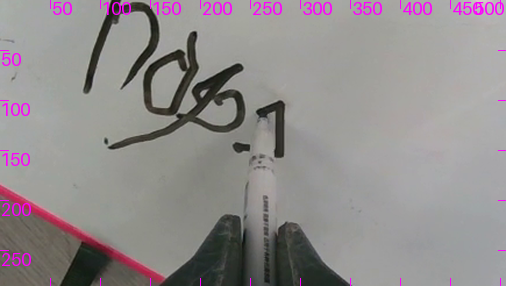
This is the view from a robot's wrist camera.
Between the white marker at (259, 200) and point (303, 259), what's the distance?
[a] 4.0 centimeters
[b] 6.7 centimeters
[a] 4.0 centimeters
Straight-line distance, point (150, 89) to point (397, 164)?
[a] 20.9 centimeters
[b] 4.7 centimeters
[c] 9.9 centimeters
[c] 9.9 centimeters
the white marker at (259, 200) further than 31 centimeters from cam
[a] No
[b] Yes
[a] No
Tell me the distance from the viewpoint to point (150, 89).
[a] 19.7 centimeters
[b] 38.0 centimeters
[a] 19.7 centimeters
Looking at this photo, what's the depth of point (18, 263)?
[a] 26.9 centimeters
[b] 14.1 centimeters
[a] 26.9 centimeters
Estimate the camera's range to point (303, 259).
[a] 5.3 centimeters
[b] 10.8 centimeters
[b] 10.8 centimeters
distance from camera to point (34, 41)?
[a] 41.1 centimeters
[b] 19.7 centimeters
[b] 19.7 centimeters
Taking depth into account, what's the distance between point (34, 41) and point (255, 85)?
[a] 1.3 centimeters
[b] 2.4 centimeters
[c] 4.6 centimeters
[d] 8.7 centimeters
[d] 8.7 centimeters
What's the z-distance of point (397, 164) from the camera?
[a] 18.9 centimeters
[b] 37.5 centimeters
[a] 18.9 centimeters
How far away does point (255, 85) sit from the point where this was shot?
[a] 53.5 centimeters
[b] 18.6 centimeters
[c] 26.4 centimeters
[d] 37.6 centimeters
[b] 18.6 centimeters
